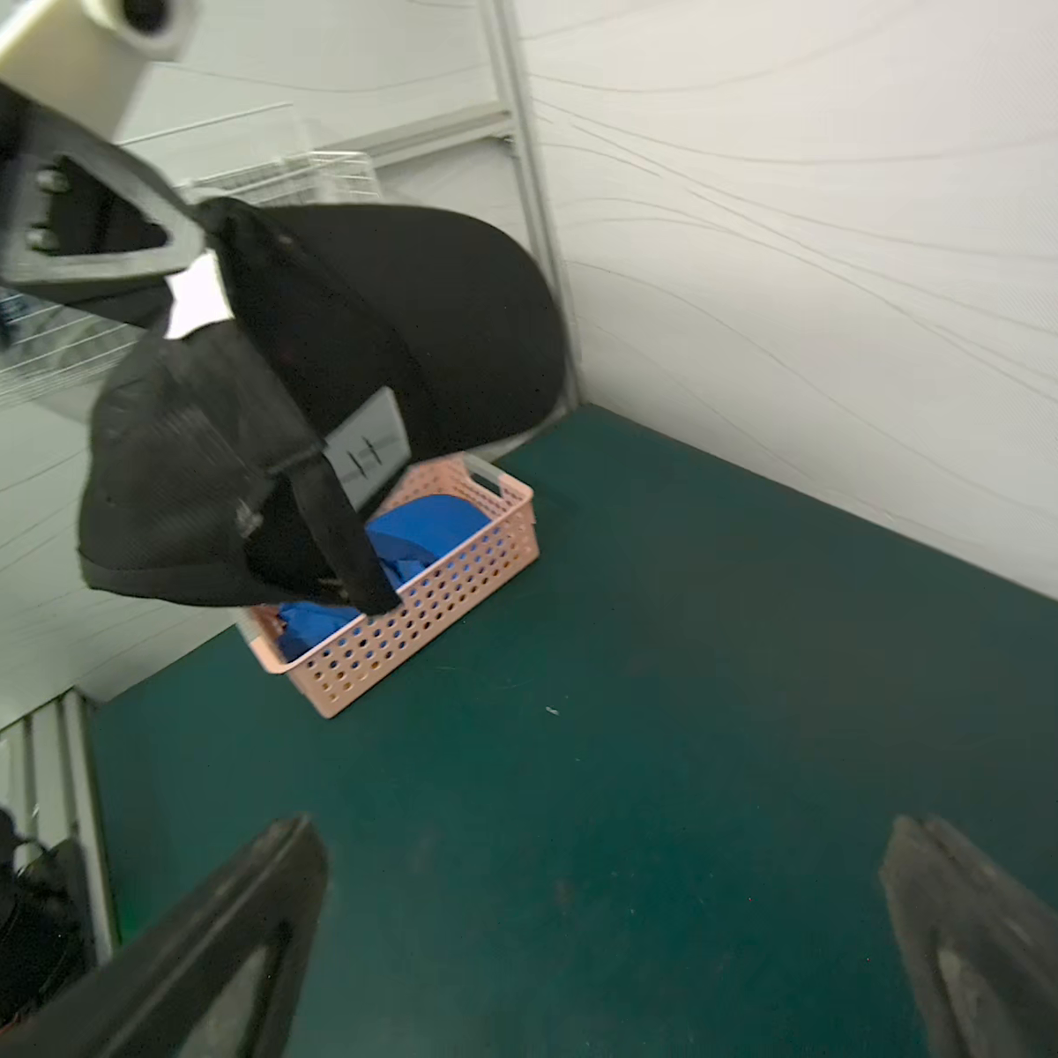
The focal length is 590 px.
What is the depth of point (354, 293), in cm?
24.1
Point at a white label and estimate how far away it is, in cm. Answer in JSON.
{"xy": [372, 443], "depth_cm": 24.6}
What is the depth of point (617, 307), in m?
0.834
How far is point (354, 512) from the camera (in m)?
0.226
